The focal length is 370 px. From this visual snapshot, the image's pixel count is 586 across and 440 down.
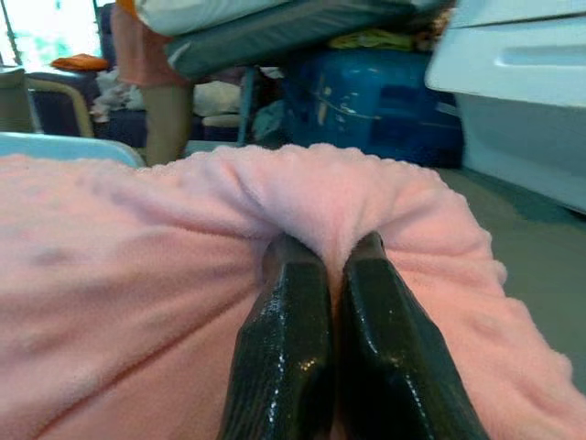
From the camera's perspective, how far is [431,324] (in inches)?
2.56

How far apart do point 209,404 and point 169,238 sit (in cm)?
4.3

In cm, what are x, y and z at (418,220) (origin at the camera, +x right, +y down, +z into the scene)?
(4.0, 0.2, 12.1)

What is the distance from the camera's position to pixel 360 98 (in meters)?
0.59

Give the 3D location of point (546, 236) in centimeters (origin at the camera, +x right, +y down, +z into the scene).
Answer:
(24.1, 2.0, 36.3)

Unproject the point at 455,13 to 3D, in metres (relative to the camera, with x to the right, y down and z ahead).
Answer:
(0.224, -0.285, 0.528)

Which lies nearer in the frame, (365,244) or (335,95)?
(365,244)

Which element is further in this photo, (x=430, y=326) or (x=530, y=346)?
(x=530, y=346)

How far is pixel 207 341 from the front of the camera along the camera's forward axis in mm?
90

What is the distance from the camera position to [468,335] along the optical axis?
0.323 feet

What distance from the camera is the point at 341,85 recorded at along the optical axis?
613 mm

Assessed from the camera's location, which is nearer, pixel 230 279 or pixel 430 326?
pixel 430 326

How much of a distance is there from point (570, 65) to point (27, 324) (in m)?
0.47

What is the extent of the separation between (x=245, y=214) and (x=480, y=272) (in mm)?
76

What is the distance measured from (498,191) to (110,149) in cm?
46.0

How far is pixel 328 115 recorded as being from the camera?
0.67 m

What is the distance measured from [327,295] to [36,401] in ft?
0.20

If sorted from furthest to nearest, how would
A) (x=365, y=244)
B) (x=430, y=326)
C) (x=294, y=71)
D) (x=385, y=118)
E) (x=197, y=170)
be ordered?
(x=294, y=71), (x=385, y=118), (x=197, y=170), (x=365, y=244), (x=430, y=326)

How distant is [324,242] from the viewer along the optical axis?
80mm

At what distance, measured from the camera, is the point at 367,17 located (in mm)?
735

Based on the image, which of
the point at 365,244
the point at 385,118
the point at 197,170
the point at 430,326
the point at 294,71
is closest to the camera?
the point at 430,326

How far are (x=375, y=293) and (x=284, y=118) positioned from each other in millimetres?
1015

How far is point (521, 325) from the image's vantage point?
0.10m
